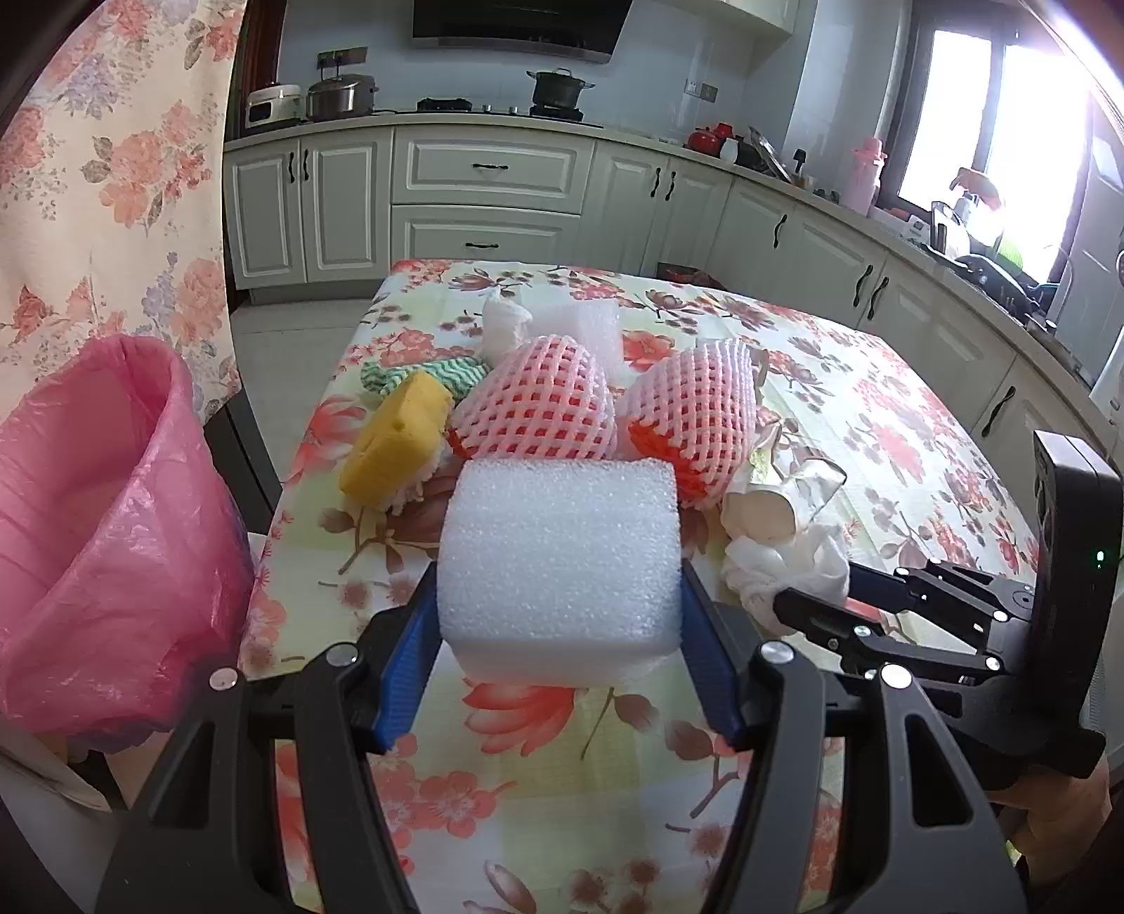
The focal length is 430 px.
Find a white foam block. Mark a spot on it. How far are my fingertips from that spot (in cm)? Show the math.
Where the fingertips would meet: pixel (558, 576), depth ≈ 13.1 cm
White foam block: pixel (560, 557), depth ≈ 10.1 cm
Forward = object depth - fingertip depth = 10.1 - 13.1 = -3.0 cm
Right of the fingertips ≈ 0.0 cm
Down from the fingertips ≈ -1.3 cm
Straight-line distance = sqrt(forward^2 + right^2 + down^2) = sqrt((-3.0)^2 + 0.0^2 + (-1.3)^2) = 3.3 cm
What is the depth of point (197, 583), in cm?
13.8
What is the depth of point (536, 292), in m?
0.425
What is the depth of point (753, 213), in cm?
129.7
